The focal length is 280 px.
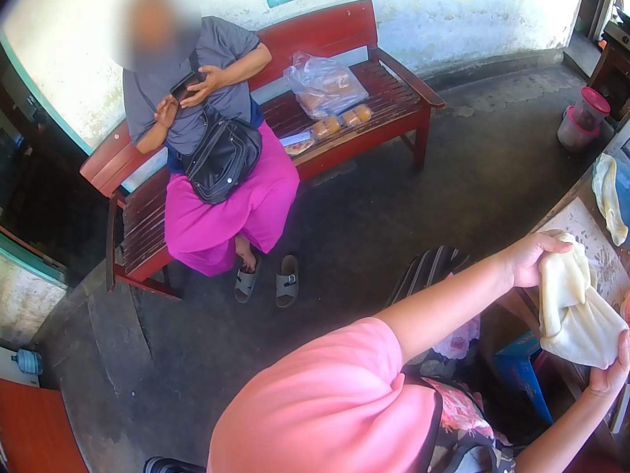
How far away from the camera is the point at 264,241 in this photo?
3.321 ft

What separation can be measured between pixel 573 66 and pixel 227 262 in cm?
305.8

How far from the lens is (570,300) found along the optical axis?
0.27m

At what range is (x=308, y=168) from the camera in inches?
38.50

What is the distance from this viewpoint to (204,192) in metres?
0.82

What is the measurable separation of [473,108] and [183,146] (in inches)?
62.03

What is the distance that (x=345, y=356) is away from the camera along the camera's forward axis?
0.25 m

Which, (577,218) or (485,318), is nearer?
(577,218)

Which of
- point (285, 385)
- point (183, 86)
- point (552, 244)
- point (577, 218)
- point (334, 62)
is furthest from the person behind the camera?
point (334, 62)

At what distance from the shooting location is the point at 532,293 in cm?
31.7

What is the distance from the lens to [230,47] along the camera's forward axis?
0.71 metres

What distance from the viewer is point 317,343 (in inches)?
10.84

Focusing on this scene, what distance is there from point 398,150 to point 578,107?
114.0 cm

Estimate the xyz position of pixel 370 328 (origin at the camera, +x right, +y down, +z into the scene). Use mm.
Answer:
(68, 115, 328)

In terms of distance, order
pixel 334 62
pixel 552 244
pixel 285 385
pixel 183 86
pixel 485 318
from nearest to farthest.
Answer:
1. pixel 285 385
2. pixel 552 244
3. pixel 183 86
4. pixel 485 318
5. pixel 334 62

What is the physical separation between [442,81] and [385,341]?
1.68m

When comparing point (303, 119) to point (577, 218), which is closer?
point (577, 218)

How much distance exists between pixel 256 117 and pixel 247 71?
0.19m

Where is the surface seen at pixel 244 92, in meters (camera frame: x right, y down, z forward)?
(-0.261, -0.485, 0.835)

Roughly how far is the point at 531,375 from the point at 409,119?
977mm

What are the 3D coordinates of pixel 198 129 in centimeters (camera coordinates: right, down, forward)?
(-37.6, -32.7, 76.3)

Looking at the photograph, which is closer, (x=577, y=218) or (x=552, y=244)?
(x=552, y=244)

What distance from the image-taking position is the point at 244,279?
1.25 m
